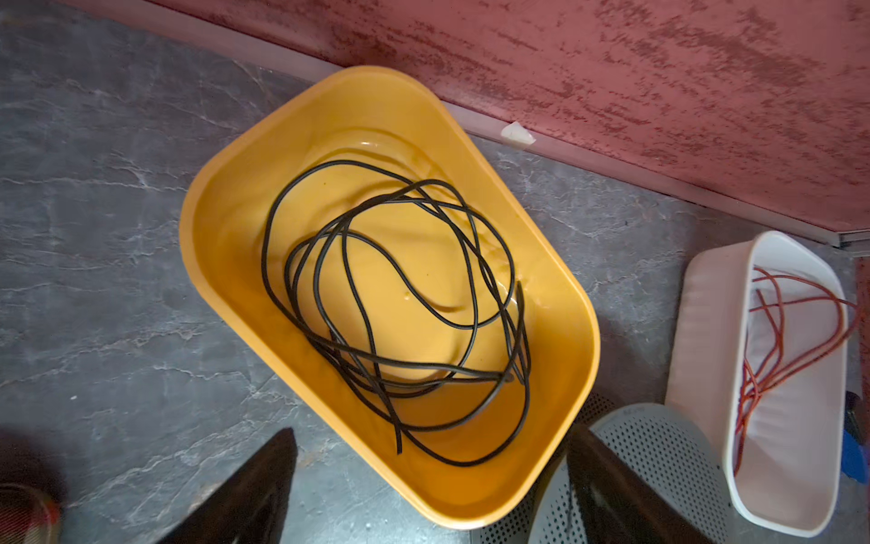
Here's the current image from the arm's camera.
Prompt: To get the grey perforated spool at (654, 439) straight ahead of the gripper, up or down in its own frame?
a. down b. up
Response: a.

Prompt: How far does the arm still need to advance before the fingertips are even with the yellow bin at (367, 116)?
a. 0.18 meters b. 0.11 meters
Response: a.

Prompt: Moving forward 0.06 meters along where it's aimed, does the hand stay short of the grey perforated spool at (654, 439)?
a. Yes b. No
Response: a.

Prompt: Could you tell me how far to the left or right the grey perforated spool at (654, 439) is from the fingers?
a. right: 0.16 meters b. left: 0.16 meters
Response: a.

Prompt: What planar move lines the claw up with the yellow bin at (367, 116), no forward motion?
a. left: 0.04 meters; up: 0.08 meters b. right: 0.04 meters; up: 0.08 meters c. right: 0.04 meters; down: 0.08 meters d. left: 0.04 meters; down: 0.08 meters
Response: a.

